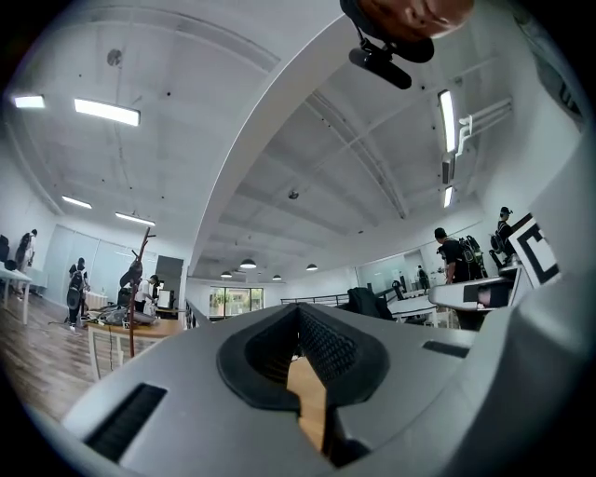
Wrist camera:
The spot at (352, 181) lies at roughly three hundred nine centimetres from the camera.
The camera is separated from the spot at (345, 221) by four hundred eighty-two centimetres.
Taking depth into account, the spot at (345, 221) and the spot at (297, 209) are one hundred ninety-three centimetres apart.
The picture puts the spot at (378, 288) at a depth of five hundred nine centimetres.
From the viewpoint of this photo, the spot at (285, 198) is three hundred fifty-three centimetres away.
